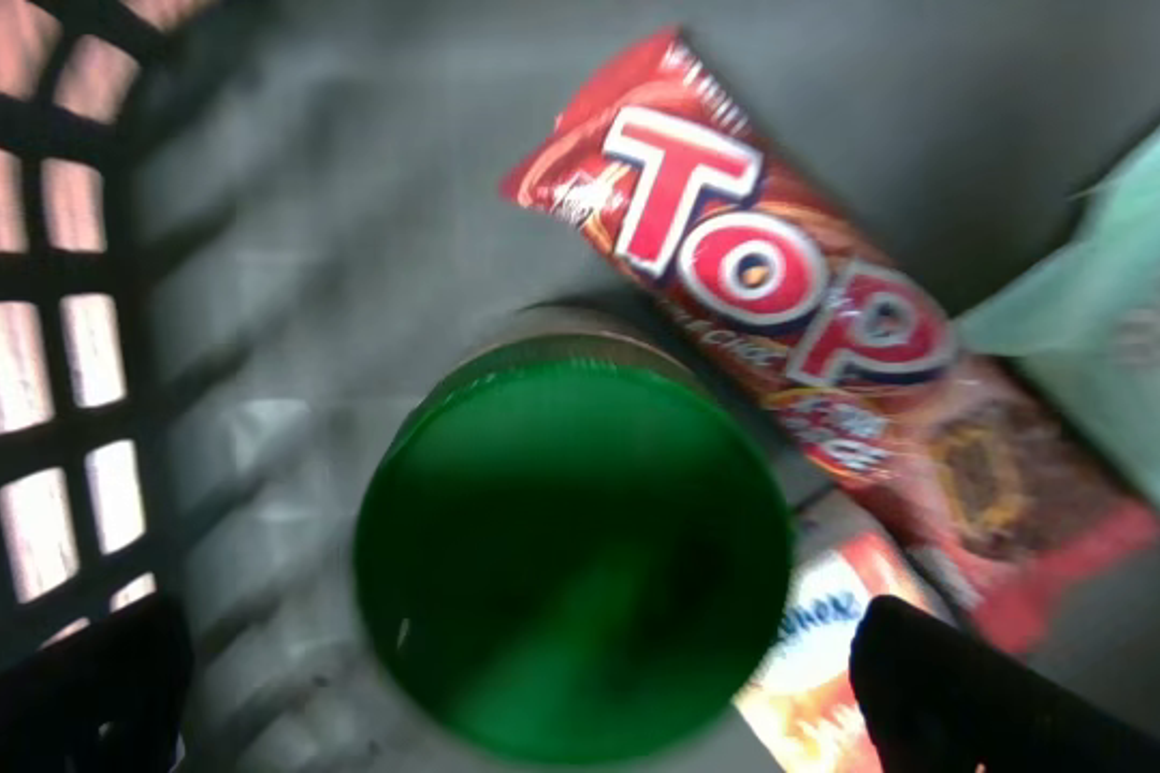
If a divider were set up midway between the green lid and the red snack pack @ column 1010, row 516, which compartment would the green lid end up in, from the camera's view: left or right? left
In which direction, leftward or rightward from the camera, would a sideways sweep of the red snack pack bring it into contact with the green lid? leftward
